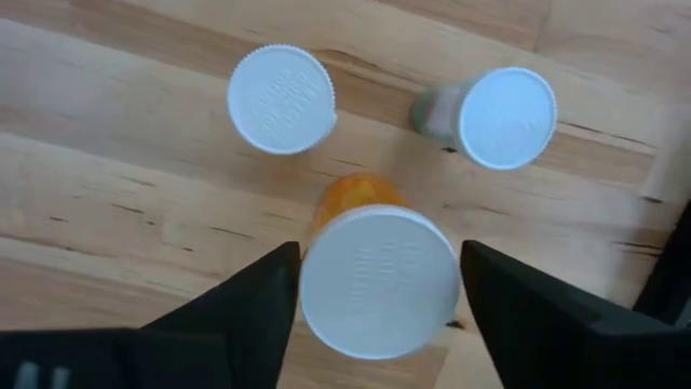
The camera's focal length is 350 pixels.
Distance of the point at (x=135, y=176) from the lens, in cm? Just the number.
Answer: 14.9
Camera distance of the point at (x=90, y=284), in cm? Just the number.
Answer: 16.0
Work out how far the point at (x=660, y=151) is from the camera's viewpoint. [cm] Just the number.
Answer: 15.5
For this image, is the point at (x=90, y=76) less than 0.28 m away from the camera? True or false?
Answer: true
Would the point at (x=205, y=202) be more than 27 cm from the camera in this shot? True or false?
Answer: false
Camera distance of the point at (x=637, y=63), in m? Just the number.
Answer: 0.146
